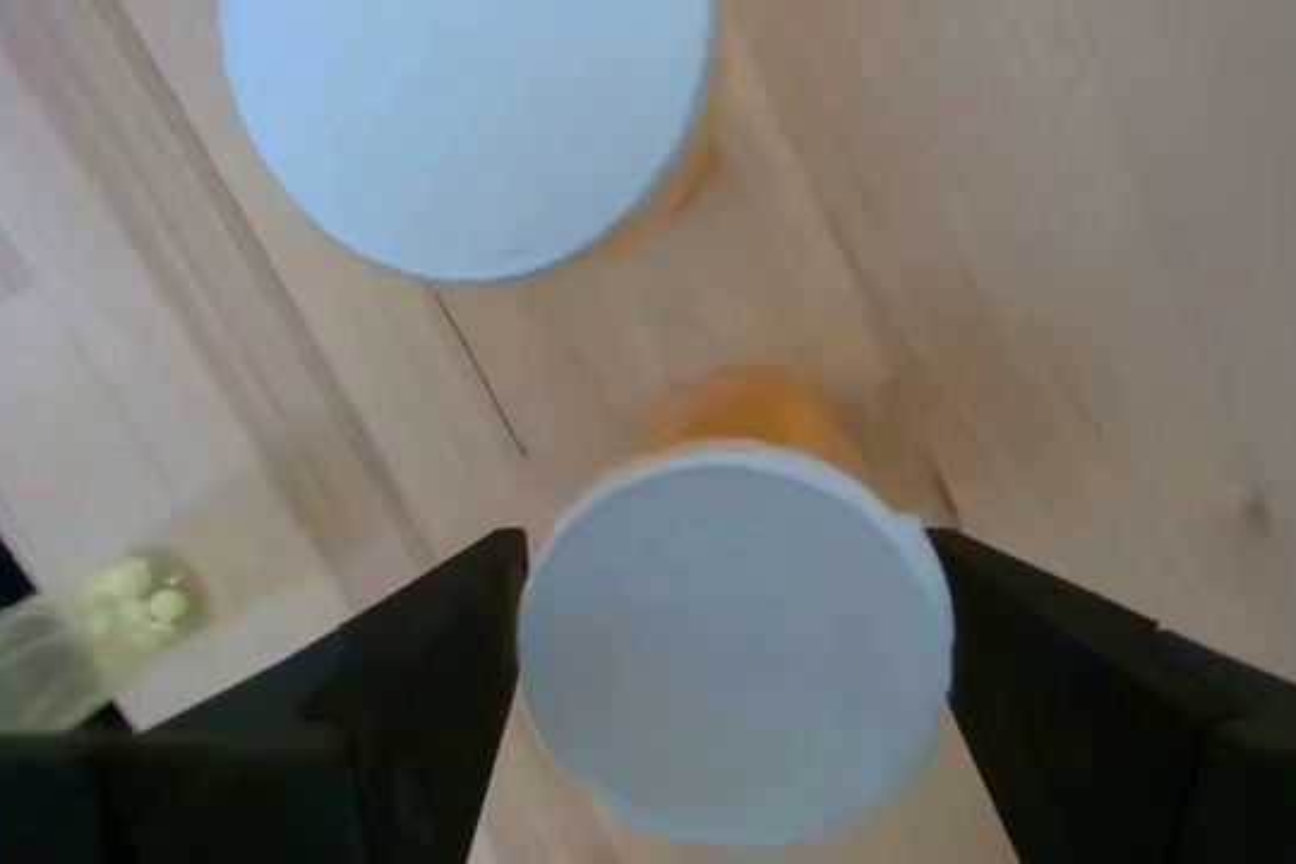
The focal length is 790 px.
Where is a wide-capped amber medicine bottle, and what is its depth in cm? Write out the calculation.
Position in the image: (735, 649)
Endpoints: (594, 488), (902, 778)
Span in the image = √((902 - 594)² + (778 - 488)²) = 423 px
Real span ≈ 4.3 cm
Depth = focal length · real span / span in the image = 790 · 4.3 / 423 = 8.0 cm
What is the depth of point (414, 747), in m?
0.066
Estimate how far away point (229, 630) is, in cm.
16.9
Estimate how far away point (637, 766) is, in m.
0.083
